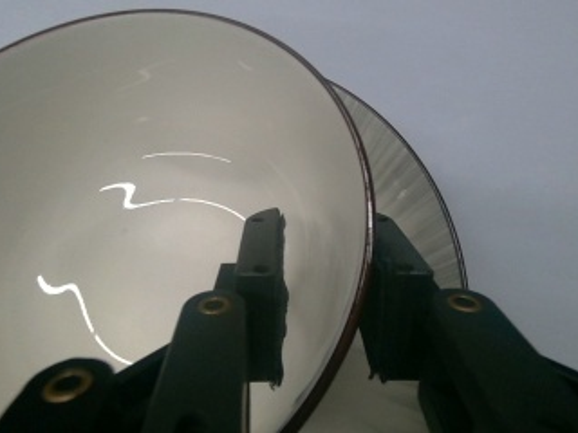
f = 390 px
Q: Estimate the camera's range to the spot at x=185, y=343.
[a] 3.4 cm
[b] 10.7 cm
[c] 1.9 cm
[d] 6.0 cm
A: [d]
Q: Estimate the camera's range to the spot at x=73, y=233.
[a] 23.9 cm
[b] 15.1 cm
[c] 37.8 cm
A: [b]
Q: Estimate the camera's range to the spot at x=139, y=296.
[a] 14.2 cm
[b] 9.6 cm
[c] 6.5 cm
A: [a]
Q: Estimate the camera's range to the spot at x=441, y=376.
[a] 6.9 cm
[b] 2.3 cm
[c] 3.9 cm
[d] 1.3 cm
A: [a]
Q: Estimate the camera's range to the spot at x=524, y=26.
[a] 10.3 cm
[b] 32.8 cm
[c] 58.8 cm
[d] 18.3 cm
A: [d]
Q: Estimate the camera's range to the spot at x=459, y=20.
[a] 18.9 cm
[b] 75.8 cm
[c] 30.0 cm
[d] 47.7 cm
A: [a]
